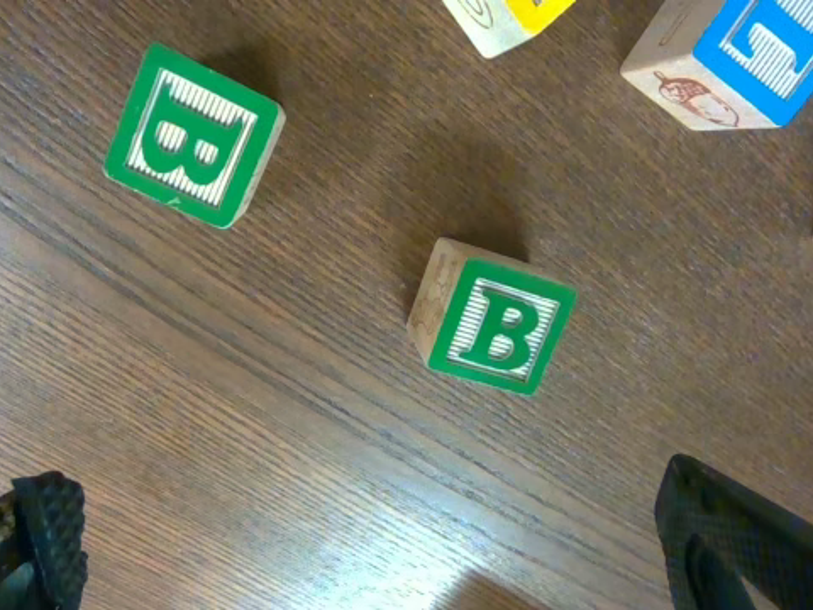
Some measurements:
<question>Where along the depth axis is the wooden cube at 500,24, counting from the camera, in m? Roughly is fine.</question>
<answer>Its depth is about 0.13 m.</answer>
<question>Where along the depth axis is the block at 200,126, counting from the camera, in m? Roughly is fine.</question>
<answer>Its depth is about 0.12 m.</answer>
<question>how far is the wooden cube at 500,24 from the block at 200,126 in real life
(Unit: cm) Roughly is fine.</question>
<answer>Roughly 7 cm.</answer>
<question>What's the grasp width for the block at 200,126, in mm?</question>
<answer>32 mm or so.</answer>
